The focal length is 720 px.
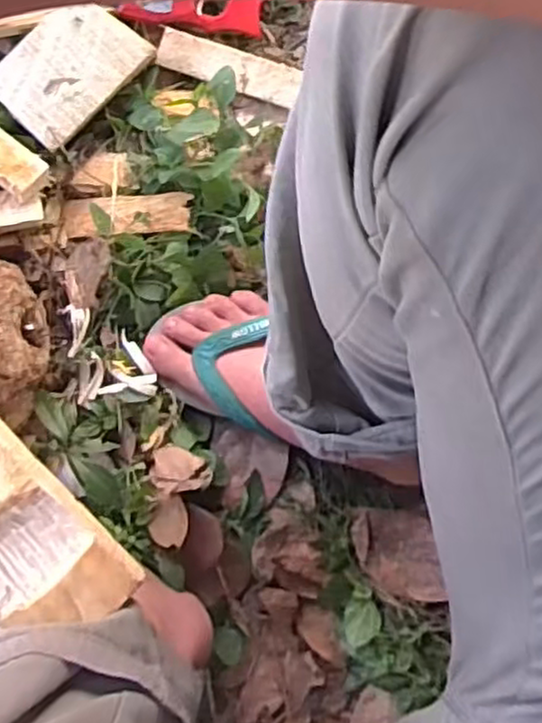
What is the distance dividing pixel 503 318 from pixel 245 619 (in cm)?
42.6

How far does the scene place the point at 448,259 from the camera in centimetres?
25.5

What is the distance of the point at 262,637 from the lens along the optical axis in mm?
627

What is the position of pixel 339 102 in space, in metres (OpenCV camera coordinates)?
(0.025, -0.094, 0.256)

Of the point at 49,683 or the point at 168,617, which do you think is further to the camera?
the point at 168,617

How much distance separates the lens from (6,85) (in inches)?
23.04

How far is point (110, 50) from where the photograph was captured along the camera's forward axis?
1.942 ft

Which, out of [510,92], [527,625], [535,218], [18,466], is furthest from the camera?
[18,466]

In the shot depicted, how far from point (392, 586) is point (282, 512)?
94mm

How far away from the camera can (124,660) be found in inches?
18.02

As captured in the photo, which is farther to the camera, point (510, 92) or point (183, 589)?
point (183, 589)

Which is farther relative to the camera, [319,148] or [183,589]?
[183,589]

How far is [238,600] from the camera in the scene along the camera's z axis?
621 mm

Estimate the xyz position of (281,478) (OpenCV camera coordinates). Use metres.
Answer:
(0.005, 0.089, 0.642)

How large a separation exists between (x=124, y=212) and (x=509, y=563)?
0.388m

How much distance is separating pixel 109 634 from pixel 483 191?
13.77 inches

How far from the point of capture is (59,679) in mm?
425

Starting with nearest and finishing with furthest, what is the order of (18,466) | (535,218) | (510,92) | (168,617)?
1. (510,92)
2. (535,218)
3. (18,466)
4. (168,617)

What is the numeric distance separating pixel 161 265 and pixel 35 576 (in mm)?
270

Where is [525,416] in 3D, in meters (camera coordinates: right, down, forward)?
(0.091, 0.016, 0.297)

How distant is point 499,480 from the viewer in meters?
0.339

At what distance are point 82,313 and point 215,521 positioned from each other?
0.196 meters

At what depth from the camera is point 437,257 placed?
256 millimetres
